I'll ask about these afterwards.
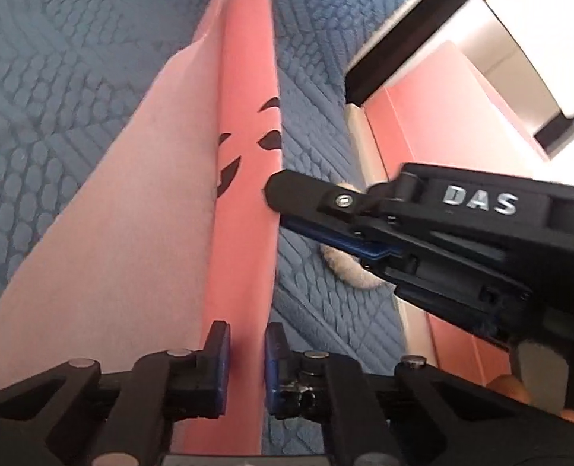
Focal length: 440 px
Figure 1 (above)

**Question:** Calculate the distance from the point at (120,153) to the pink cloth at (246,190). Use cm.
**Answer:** 7.0 cm

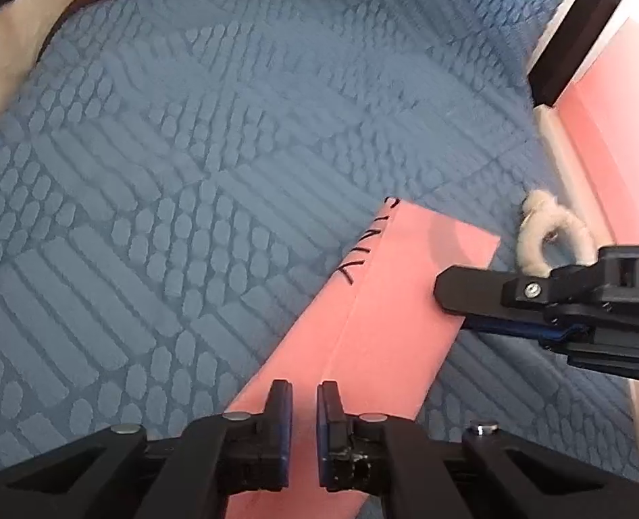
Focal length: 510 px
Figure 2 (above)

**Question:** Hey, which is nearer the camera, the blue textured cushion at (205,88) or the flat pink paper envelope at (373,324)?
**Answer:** The flat pink paper envelope

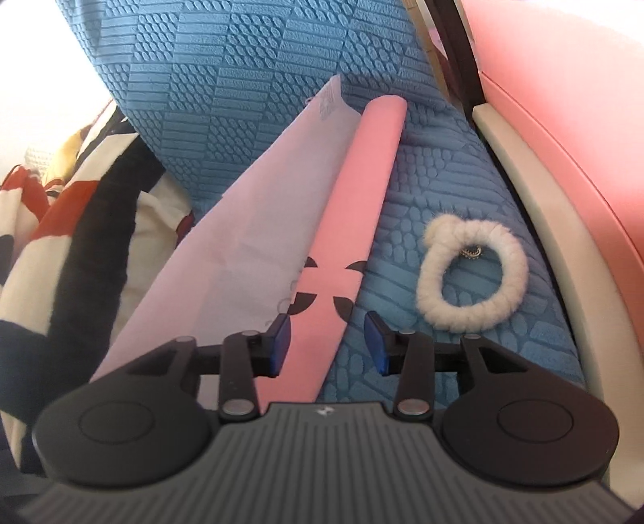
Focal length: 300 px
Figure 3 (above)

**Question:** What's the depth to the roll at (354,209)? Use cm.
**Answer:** 19.7 cm

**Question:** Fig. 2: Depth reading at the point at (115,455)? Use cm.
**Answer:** 8.0 cm

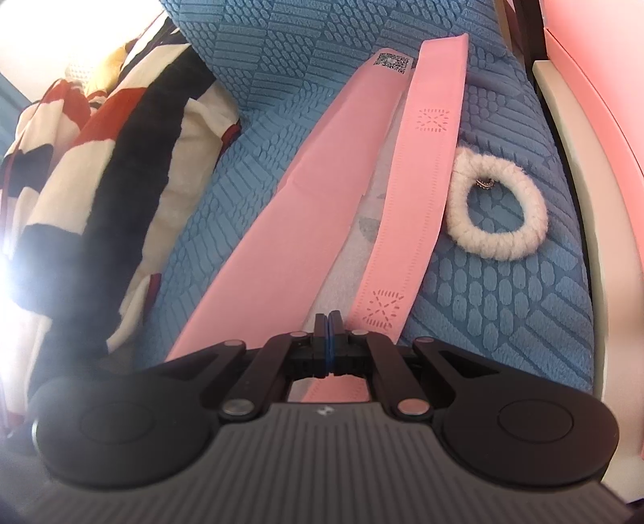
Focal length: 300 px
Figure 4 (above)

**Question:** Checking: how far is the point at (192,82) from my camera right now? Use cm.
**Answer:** 32.2 cm

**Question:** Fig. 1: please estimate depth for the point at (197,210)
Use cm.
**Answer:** 21.5 cm

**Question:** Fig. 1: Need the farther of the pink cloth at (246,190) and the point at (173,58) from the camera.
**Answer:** The point at (173,58)

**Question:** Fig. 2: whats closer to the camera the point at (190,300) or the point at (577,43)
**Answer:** The point at (190,300)

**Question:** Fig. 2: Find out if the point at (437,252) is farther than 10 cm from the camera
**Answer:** Yes

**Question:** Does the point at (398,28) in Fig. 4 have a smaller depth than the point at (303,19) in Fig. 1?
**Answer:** Yes

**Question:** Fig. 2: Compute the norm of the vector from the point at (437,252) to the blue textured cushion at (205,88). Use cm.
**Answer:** 16.0 cm

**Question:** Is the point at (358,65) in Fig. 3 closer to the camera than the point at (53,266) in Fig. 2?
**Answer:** No

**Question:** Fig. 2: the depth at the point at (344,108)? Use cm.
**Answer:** 30.9 cm

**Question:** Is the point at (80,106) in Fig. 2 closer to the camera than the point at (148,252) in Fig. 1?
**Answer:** No

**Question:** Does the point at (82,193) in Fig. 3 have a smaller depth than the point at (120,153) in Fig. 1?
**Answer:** No

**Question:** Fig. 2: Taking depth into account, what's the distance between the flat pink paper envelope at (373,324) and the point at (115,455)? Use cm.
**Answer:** 12.7 cm

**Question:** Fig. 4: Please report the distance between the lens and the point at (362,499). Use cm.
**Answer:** 3.3 cm

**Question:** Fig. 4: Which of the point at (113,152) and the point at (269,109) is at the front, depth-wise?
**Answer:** The point at (113,152)

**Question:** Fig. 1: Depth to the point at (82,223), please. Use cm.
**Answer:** 18.3 cm

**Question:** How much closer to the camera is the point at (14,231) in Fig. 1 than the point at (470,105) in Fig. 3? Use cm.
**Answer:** 10.1 cm

